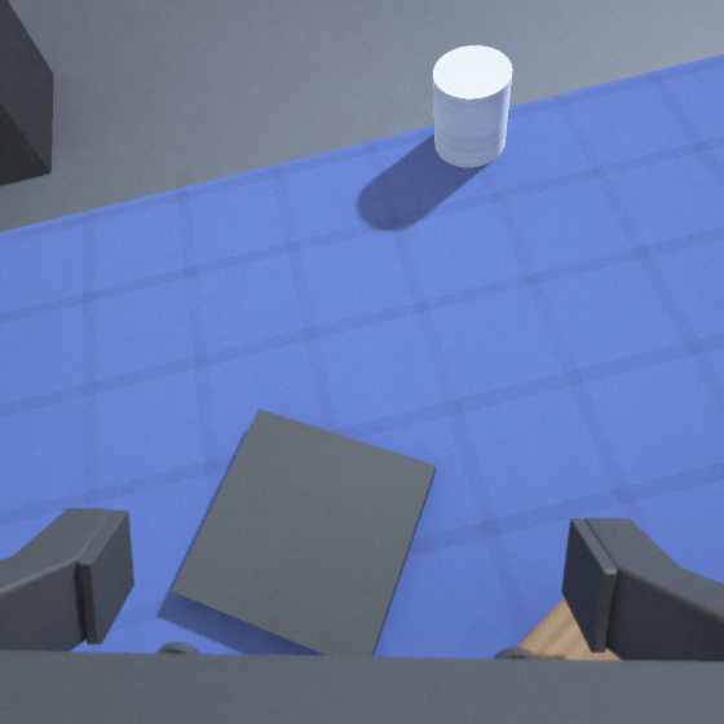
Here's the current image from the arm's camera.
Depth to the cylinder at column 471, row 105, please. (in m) Depth: 0.217 meters.
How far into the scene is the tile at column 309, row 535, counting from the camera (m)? The depth is 0.179 meters.
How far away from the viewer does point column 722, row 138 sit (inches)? Close to 9.2 inches.
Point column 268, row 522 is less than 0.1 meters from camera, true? nope
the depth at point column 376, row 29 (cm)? Approximately 142.9 centimeters.
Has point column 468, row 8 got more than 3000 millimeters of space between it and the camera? nope
